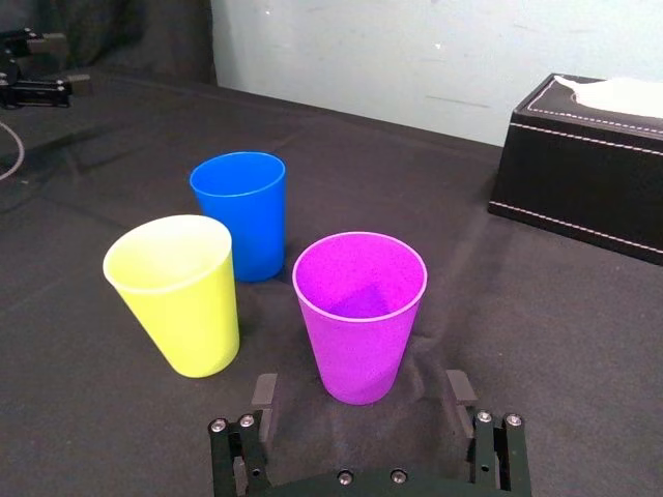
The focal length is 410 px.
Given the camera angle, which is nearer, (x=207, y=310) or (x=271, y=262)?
(x=207, y=310)

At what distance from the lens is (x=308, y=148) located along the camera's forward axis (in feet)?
1.62

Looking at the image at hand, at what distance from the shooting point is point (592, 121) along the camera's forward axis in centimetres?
29.5

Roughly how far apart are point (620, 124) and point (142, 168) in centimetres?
45.9

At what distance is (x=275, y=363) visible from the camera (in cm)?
25.3

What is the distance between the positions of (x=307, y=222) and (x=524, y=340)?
203mm

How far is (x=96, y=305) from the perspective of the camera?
29.5cm

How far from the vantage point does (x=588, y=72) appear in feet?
1.99

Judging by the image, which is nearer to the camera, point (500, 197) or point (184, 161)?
point (500, 197)

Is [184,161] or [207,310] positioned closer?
[207,310]

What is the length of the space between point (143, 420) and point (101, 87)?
27.11 inches

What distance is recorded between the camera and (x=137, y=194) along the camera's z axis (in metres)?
0.42

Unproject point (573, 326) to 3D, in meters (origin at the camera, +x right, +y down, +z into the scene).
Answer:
(0.159, 0.048, 0.271)

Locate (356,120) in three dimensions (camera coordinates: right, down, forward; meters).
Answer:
(0.029, -0.184, 0.556)

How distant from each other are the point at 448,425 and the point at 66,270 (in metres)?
0.31

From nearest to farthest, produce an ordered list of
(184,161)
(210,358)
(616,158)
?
(210,358) → (616,158) → (184,161)

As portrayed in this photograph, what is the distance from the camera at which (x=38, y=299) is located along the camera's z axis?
30.1cm

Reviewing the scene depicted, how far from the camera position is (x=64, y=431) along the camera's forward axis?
0.22 metres

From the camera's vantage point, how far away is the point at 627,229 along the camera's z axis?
1.031 ft

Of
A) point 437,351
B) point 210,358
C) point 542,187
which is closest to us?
point 210,358

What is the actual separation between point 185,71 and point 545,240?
83.3 centimetres

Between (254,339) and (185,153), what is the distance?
312 mm

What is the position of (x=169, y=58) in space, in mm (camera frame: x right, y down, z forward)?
(-373, -441, 907)
